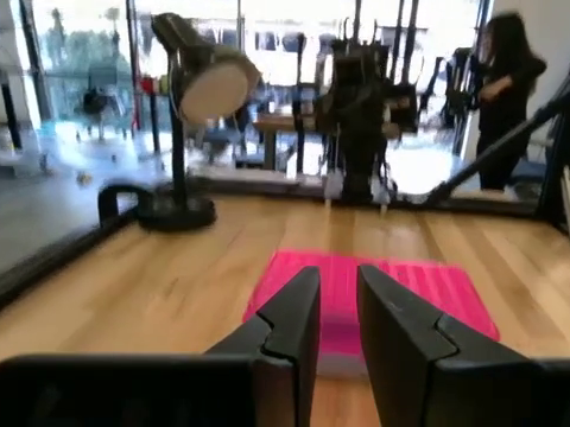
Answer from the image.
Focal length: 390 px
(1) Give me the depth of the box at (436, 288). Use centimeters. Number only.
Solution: 34.5
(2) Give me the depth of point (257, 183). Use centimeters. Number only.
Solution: 82.9
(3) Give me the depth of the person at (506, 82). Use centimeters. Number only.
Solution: 188.3
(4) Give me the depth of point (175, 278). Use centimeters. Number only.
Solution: 47.6
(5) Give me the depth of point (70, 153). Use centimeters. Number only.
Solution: 423.7
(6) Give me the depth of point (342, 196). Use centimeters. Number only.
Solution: 75.0
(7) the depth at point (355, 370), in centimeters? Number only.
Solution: 30.5
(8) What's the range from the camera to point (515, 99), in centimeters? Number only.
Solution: 191.5
